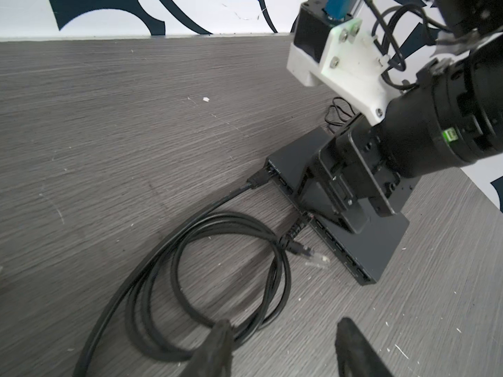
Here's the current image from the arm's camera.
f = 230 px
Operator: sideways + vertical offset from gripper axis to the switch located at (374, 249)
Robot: In gripper coordinates, pointing the fingers straight at the switch located at (374, 249) calls for a shift of 98 mm right and 64 mm down.
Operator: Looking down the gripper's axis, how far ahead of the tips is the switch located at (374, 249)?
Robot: Still 132 mm.
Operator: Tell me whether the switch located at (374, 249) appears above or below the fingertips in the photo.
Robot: The switch located at (374, 249) appears above the fingertips in the photo.
